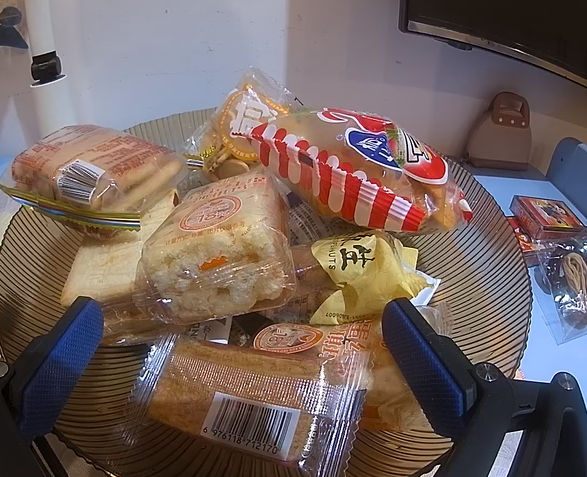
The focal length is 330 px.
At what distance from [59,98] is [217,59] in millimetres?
182

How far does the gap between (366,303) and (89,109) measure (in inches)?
15.46

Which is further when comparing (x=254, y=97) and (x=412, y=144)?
(x=254, y=97)

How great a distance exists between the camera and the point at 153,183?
0.15 metres

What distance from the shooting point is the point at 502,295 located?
143mm

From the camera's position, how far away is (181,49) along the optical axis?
0.31 metres

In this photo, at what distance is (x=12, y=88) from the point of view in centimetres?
29.3

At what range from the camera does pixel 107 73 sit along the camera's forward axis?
31.0 cm

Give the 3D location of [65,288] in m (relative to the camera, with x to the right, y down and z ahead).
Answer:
(-0.100, 0.025, 0.122)

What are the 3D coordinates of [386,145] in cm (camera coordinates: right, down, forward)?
(4.6, -4.3, 15.0)

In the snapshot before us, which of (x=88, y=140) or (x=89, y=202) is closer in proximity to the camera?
(x=89, y=202)

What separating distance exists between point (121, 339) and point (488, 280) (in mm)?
185

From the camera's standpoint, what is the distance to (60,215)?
12.8 cm

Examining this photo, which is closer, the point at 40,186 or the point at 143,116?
the point at 40,186

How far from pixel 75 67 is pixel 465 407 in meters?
0.45

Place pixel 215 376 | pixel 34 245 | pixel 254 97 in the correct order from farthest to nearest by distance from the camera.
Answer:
pixel 254 97
pixel 34 245
pixel 215 376

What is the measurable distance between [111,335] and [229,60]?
0.31 metres

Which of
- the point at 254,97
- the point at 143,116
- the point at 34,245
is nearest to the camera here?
the point at 34,245

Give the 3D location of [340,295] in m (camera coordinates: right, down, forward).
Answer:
(0.020, 0.024, 0.140)

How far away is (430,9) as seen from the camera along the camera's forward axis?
0.21 metres

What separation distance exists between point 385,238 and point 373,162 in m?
0.03

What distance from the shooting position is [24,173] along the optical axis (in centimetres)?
12.3

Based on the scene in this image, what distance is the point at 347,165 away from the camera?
14.4 cm
